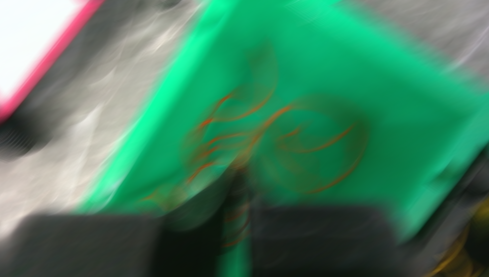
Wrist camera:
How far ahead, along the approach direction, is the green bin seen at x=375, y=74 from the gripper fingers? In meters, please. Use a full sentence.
Projected onto the approach axis, the distance from the fingertips to the green bin seen at x=375, y=74 comes to 0.012 m.
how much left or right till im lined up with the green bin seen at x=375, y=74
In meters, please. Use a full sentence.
The TCP must translate sideways to align with the green bin seen at x=375, y=74, by 0.062 m right.
